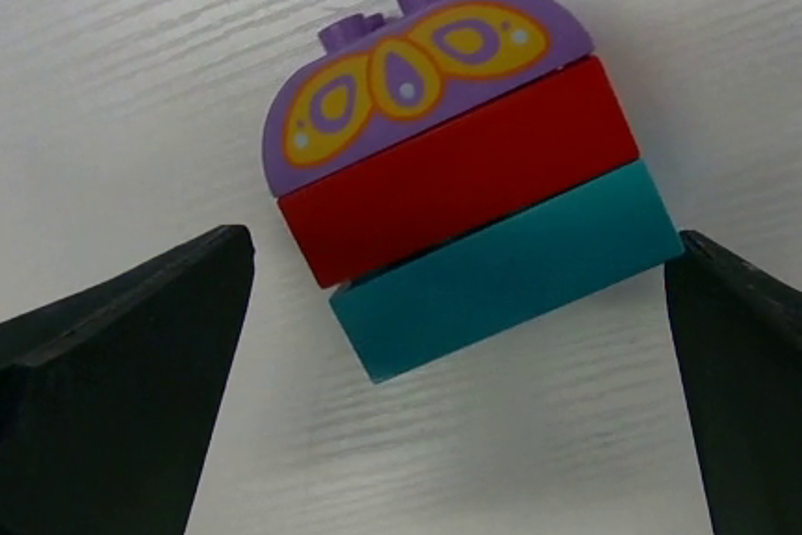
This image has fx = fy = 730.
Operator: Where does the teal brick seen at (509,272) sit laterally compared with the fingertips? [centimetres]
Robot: Estimate: 1.1 cm right.
